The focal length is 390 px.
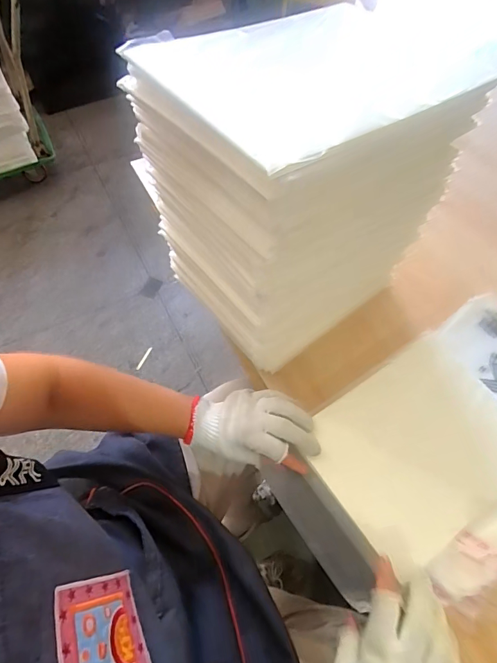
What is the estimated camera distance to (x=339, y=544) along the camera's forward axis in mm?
425

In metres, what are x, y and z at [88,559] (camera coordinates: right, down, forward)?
(-0.112, 0.158, 0.265)

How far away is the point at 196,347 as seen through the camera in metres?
1.507

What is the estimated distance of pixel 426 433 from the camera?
0.500 m

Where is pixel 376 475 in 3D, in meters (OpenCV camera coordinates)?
(0.151, 0.171, 0.471)

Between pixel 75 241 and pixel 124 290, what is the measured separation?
1.398 feet

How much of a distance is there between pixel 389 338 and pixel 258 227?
377mm

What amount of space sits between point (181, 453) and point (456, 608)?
1.147 feet

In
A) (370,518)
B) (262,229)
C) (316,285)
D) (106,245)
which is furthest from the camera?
(106,245)

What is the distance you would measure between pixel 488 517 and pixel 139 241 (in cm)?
167.9

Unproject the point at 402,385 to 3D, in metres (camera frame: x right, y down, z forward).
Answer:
(0.202, 0.070, 0.524)

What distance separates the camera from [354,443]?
1.601ft

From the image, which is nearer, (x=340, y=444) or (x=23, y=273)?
(x=340, y=444)

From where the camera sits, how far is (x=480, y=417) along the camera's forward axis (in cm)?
51.0

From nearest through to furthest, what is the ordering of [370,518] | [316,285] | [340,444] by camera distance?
1. [316,285]
2. [370,518]
3. [340,444]

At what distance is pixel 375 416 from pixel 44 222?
1.856m

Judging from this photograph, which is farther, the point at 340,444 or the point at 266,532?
the point at 266,532

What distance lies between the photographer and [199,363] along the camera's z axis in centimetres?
147.0

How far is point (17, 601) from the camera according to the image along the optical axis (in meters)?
0.204

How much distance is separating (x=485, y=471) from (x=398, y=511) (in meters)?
0.120

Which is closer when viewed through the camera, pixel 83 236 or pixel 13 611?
pixel 13 611

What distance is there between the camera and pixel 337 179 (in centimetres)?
27.3

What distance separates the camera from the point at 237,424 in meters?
0.455
